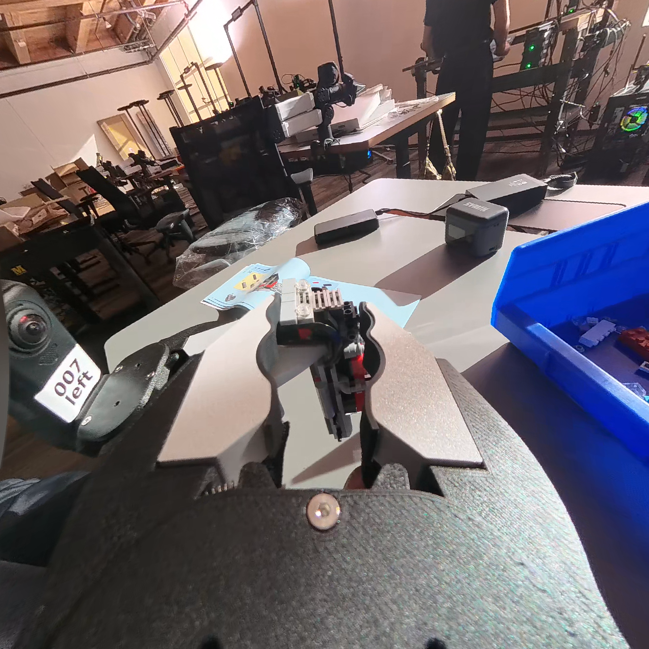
[INFO] the surface at (12, 256) distance from viewpoint (m): 1.29
[INFO] the blue bin @ (561, 302) depth (from camera) (m): 0.26
[INFO] the surface at (93, 260) depth value (m): 3.77
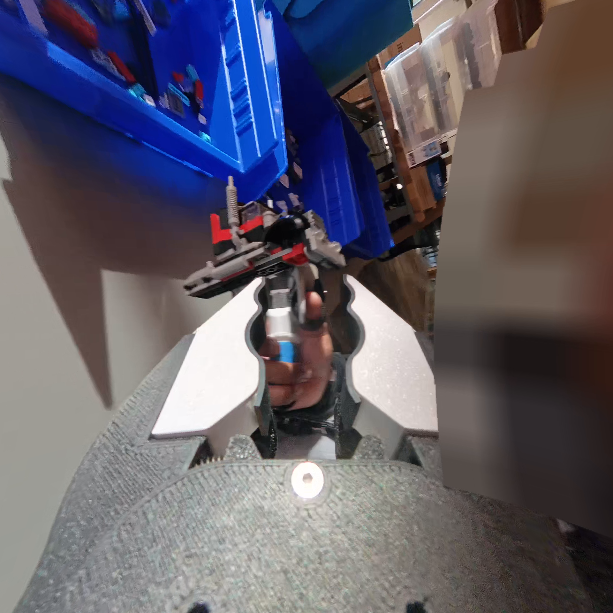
[INFO] the surface at (362, 6) distance from viewpoint (m): 0.37
[INFO] the surface at (52, 370) depth (from camera) (m): 0.17
[INFO] the part-built lego model @ (265, 247) depth value (m): 0.17
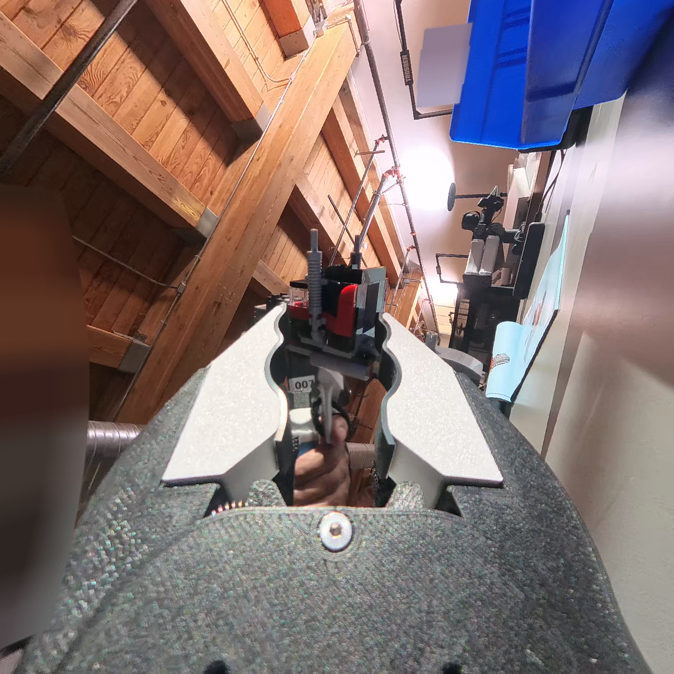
[INFO] the surface at (587, 356) distance from viewpoint (m): 0.13
[INFO] the surface at (121, 48) depth (from camera) (m): 1.94
[INFO] the surface at (327, 53) depth value (m): 2.80
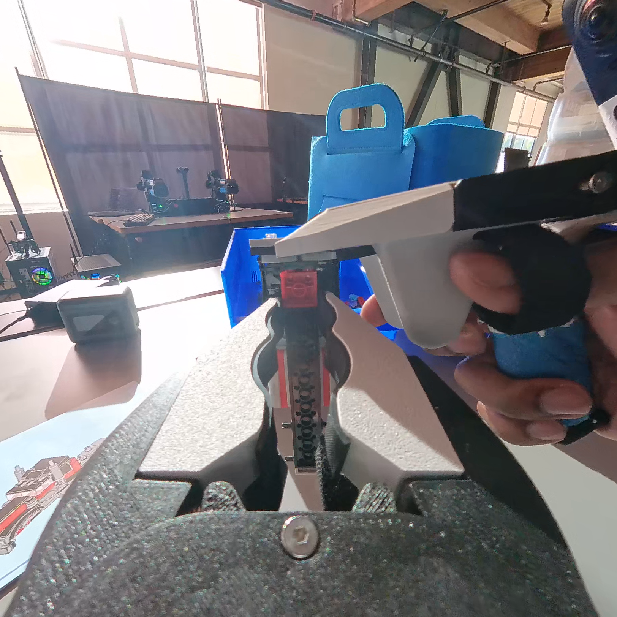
[INFO] the surface at (185, 6) distance from viewpoint (m): 3.37
[INFO] the surface at (584, 228) depth (from camera) (m): 0.12
[INFO] the surface at (275, 106) depth value (m): 4.19
